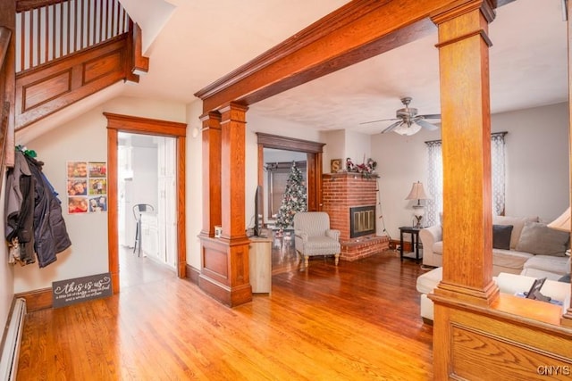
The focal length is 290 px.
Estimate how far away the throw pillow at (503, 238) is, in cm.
416.8
